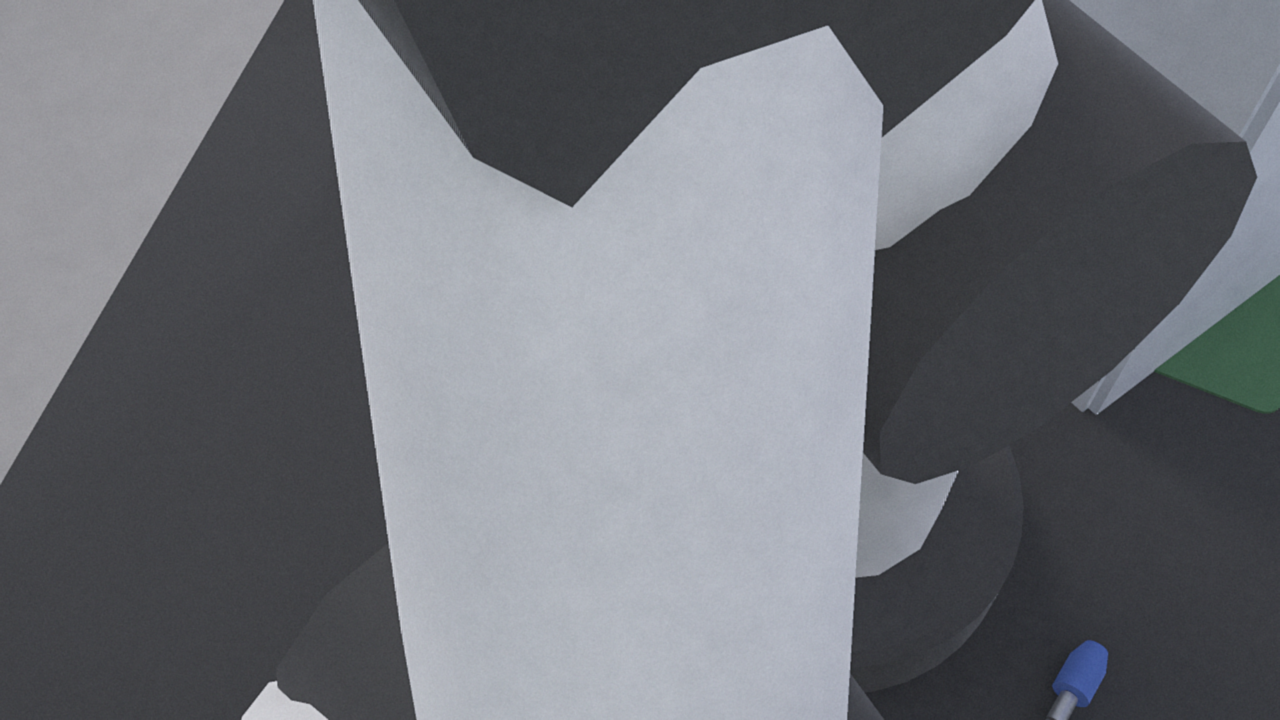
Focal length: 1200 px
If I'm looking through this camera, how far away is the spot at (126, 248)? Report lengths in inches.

56.0 in.

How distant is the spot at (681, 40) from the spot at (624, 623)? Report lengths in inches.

3.3 in.

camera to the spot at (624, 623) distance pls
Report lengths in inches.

6.8 in.

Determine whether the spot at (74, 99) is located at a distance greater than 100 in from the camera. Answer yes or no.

No.

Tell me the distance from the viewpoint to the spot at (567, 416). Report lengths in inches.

6.2 in.

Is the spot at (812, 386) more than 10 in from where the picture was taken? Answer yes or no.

No.

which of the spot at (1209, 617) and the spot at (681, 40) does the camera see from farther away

The spot at (1209, 617).

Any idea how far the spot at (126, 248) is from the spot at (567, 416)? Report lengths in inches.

55.4 in.

